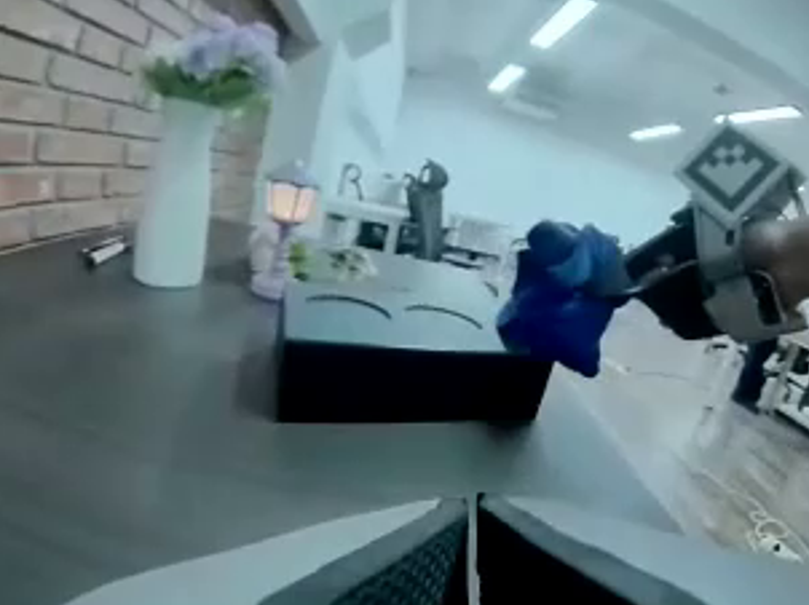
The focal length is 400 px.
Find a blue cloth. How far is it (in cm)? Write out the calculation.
Pixel: (571, 279)
Edges: (546, 356), (589, 227)
Span in the image = √((589 - 546)² + (356 - 227)²) = 136 px
Physical span ≈ 12.1 cm
Depth = focal length × physical span / span in the image = 400 × 12.1 / 136 = 35.6 cm
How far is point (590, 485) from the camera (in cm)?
29.3
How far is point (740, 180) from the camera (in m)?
0.251
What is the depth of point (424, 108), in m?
4.546
